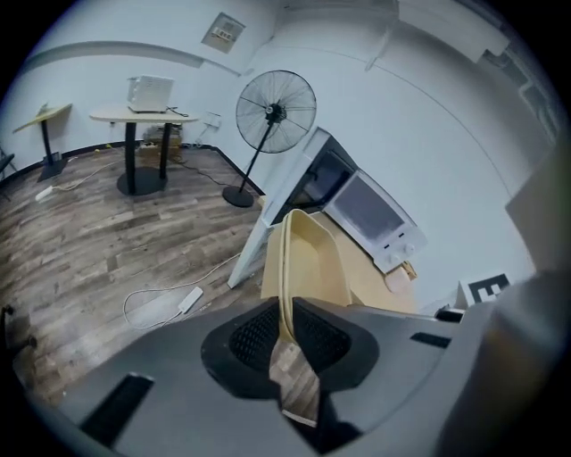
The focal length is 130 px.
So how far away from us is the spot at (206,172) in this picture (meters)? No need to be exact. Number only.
1.68

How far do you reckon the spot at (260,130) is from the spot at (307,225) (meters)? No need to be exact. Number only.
1.37

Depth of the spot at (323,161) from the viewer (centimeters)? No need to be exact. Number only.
27

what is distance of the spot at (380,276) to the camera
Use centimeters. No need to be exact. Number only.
54

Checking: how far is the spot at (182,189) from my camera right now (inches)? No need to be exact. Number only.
50

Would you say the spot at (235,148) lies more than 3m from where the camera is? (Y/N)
N.

